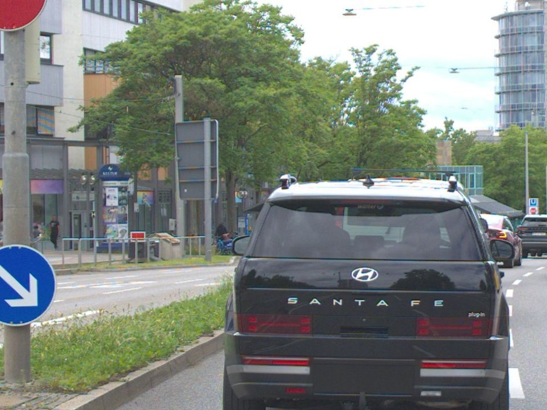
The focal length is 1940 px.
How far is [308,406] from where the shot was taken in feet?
38.2

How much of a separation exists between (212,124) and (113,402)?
6150cm

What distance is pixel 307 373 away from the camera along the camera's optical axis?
38.2ft

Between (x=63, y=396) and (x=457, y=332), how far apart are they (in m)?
3.62

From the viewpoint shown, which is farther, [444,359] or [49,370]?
[49,370]

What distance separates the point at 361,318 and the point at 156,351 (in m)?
5.78

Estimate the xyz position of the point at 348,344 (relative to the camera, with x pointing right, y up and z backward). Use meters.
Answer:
(0.45, -0.83, -11.60)

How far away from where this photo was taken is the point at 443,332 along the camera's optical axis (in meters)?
11.6

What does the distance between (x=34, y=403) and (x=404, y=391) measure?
3172 millimetres

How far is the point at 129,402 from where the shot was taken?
1445cm

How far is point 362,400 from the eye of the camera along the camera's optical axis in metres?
11.6

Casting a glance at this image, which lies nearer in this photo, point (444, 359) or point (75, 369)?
point (444, 359)

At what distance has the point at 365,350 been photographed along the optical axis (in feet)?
37.5

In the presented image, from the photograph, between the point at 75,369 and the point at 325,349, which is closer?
the point at 325,349

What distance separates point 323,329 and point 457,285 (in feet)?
2.77

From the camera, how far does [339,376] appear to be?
11.7m

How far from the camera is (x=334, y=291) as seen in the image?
11587 millimetres

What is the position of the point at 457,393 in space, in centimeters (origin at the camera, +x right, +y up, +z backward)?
(110, -112, -1158)

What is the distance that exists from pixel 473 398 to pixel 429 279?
77 centimetres

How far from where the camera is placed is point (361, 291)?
11562 millimetres

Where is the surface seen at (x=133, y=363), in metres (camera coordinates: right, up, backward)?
(-1.11, -1.26, -15.49)
